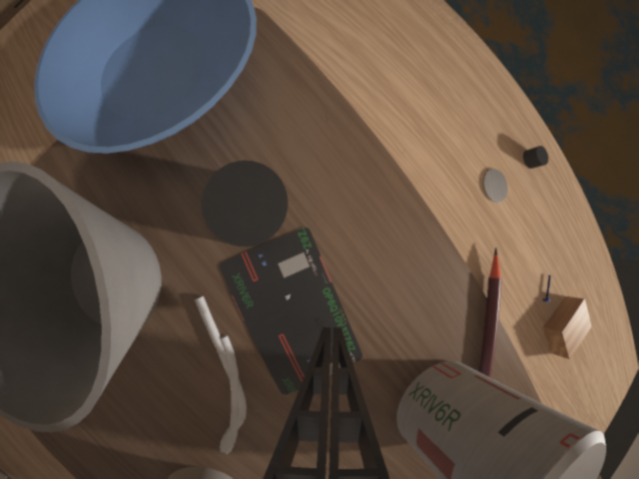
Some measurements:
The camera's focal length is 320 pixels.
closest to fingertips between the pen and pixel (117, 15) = the pen
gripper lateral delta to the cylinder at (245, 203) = left: 1.5 in
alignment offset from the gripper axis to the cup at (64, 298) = left: 5.8 in, then up: 0.5 in
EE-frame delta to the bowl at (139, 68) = left: 4.7 in, then up: 5.3 in, then forward: 2.5 in
